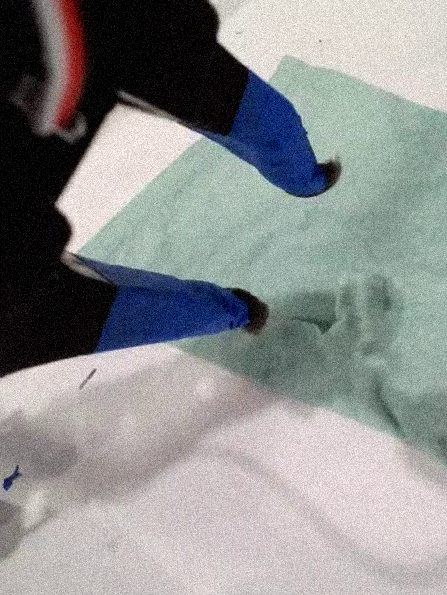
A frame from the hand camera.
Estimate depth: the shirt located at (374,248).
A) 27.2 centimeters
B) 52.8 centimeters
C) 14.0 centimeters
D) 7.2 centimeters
A
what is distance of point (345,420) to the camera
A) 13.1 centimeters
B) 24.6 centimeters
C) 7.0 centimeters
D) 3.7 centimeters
B
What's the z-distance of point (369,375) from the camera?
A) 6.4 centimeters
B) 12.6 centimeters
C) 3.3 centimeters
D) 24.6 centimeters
D
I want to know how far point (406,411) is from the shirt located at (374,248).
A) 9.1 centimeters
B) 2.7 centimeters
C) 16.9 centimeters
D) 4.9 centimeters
A
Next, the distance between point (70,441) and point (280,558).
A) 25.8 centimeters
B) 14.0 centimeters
B
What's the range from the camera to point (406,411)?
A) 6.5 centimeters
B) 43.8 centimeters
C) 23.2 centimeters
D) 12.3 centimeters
C
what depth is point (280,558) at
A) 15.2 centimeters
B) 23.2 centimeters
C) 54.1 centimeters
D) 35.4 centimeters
B
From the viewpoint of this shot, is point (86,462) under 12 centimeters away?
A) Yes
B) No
B
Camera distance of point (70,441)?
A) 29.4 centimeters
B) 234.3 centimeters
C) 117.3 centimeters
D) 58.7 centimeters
A
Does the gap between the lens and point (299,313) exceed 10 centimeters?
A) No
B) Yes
B
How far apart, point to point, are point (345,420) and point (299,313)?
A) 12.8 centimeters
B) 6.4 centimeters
B
